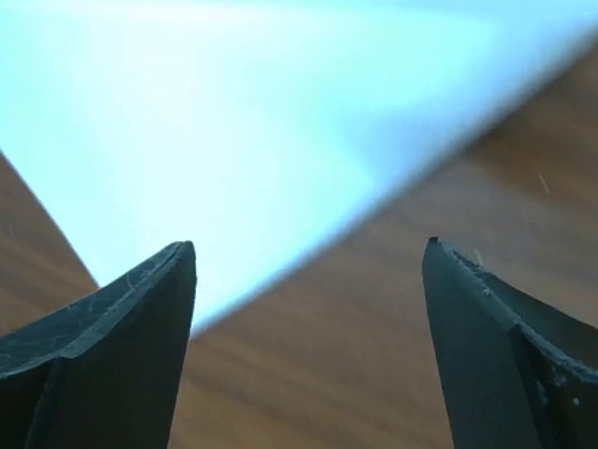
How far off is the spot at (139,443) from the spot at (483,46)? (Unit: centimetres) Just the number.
16.1
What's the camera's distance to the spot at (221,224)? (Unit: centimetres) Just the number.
26.8
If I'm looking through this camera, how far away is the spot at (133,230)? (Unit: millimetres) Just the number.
294
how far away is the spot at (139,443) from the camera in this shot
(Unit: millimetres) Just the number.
108
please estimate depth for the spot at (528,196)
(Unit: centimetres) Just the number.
20.4
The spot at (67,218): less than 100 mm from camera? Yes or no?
no
